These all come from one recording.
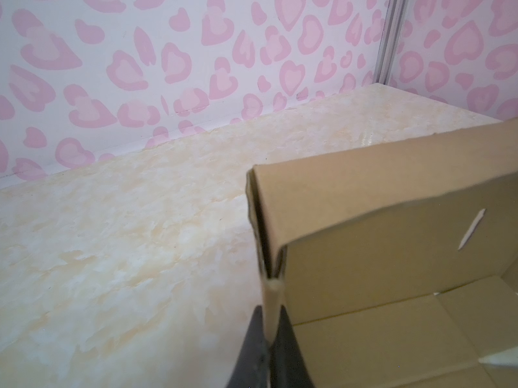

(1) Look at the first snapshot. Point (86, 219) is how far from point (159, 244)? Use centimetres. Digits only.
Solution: 13.2
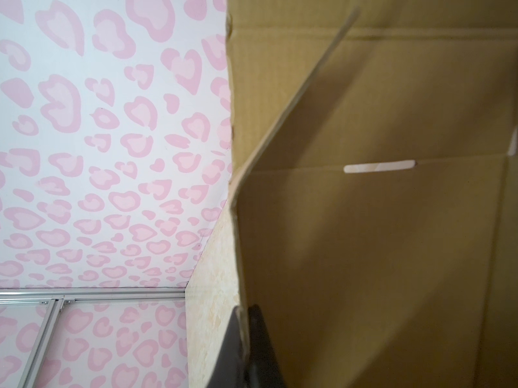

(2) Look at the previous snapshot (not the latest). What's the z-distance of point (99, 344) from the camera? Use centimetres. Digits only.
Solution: 19.5
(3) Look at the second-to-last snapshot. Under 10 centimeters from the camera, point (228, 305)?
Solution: no
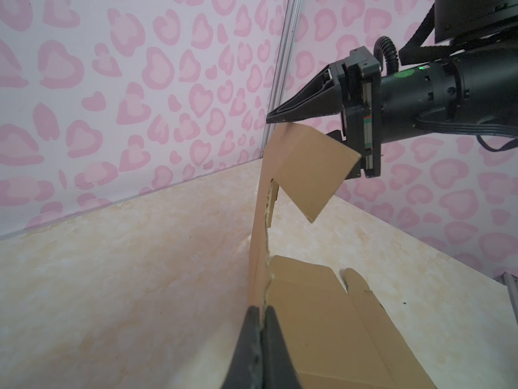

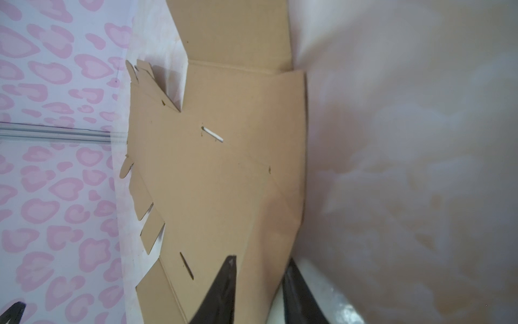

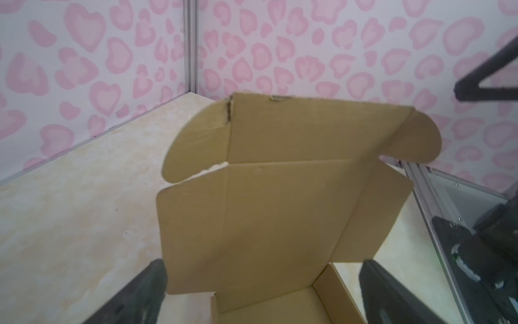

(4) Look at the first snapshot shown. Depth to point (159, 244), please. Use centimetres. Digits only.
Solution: 26.8
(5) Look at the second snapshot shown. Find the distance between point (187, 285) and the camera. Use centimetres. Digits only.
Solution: 77.9
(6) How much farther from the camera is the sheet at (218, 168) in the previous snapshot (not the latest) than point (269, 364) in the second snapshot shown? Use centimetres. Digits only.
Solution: 9.3
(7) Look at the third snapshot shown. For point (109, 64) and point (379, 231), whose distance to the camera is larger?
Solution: point (379, 231)
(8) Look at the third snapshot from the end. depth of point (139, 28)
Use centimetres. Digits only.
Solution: 39.8
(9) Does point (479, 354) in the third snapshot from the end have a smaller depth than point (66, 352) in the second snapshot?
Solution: yes
